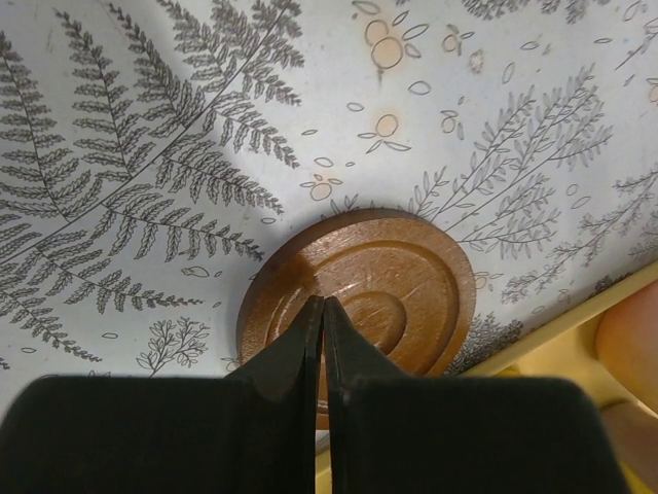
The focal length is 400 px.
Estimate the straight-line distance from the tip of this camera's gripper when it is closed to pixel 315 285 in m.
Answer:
0.008

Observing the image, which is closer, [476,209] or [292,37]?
[292,37]

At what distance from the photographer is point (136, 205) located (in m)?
0.13

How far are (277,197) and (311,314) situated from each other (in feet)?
0.15

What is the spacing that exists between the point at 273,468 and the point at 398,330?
134mm

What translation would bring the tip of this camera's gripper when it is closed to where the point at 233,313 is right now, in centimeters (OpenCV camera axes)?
(-3.5, 0.6, 1.0)

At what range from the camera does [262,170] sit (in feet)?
0.45

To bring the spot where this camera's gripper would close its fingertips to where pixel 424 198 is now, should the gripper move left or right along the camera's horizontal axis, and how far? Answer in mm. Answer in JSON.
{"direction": "right", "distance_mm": 42}

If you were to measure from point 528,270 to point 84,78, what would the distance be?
204 mm

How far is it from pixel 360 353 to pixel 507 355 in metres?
0.15

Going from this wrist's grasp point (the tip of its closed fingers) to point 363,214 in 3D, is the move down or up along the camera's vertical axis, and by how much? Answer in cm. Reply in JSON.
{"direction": "up", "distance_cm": 3.3}

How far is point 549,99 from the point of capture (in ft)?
0.54

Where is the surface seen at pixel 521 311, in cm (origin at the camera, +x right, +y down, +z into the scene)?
(10.4, 3.2, 21.8)

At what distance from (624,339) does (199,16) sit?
10.30 inches

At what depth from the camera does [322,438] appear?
208mm

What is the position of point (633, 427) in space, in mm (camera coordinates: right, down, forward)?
(204, 118, 267)

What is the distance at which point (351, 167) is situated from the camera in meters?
0.15

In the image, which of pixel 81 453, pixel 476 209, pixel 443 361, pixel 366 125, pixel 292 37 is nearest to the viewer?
pixel 81 453

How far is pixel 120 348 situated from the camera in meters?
0.15

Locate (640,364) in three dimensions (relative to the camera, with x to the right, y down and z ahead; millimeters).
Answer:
(171, 62, 220)

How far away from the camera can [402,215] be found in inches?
6.11

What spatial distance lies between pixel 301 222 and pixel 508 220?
0.328 ft

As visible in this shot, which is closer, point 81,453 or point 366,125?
point 81,453

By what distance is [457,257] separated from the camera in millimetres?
170

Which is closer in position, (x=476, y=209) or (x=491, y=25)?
(x=491, y=25)

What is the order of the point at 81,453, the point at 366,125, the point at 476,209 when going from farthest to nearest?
the point at 476,209 > the point at 366,125 > the point at 81,453

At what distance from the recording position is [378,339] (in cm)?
18.2
